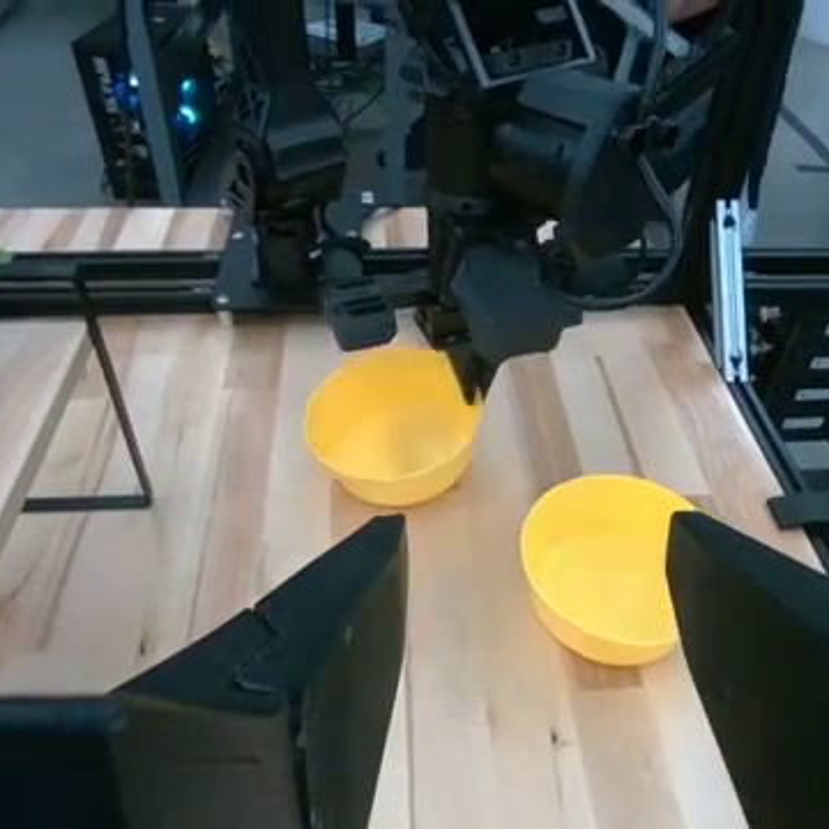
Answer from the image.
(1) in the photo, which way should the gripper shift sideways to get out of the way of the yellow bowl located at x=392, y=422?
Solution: right
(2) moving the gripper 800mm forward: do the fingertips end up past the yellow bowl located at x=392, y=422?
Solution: yes
